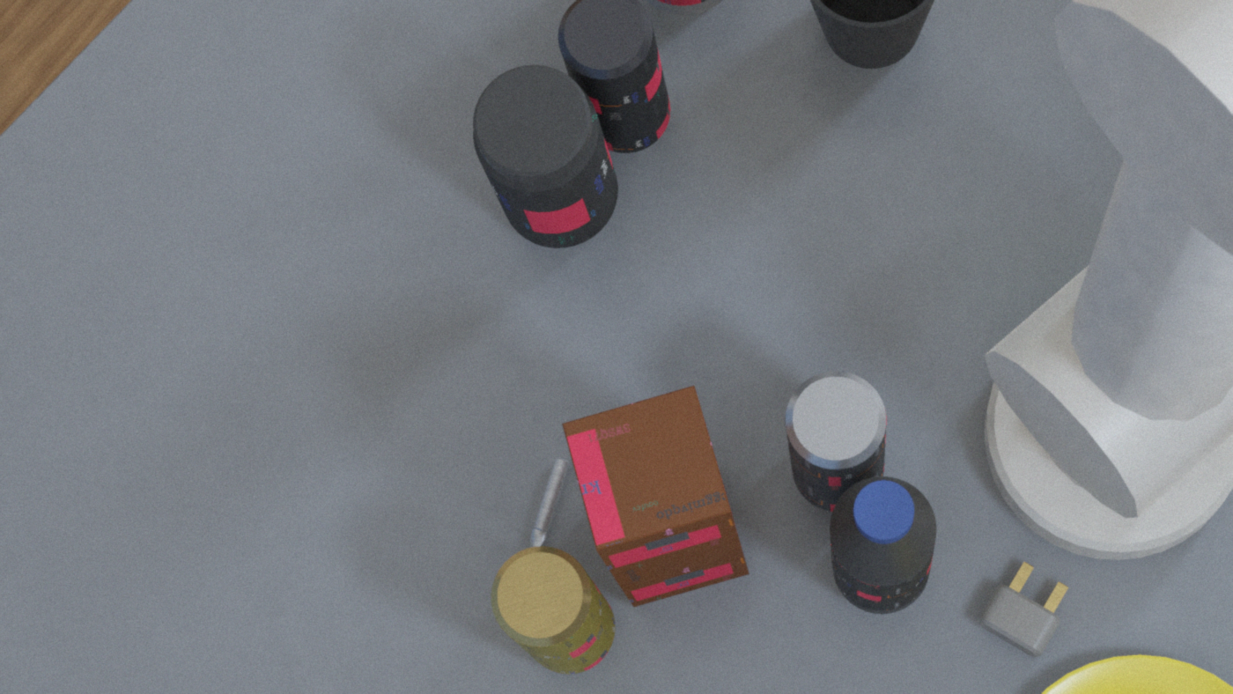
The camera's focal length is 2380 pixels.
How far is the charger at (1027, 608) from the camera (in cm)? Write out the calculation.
Real size ~ 3.9 cm
Edge pixels: (995, 590), (1057, 626)
Size in the image = sqrt((1057 - 995)**2 + (626 - 590)**2) = 72 px
Distance from the camera = focal length * real size / size in the image = 2380 * 3.9 / 72 = 128.9 cm
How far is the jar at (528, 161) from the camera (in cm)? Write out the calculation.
Real size ~ 6.8 cm
Edge pixels: (487, 175), (603, 137)
Size in the image = sqrt((603 - 487)**2 + (175 - 137)**2) = 122 px
Distance from the camera = focal length * real size / size in the image = 2380 * 6.8 / 122 = 132.7 cm
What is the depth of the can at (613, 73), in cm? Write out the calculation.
Real size ~ 5.0 cm
Edge pixels: (577, 82), (660, 63)
Size in the image = sqrt((660 - 577)**2 + (82 - 63)**2) = 85 px
Distance from the camera = focal length * real size / size in the image = 2380 * 5.0 / 85 = 140.0 cm
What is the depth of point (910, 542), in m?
1.213
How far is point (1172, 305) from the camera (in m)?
0.950
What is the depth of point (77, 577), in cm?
140.6
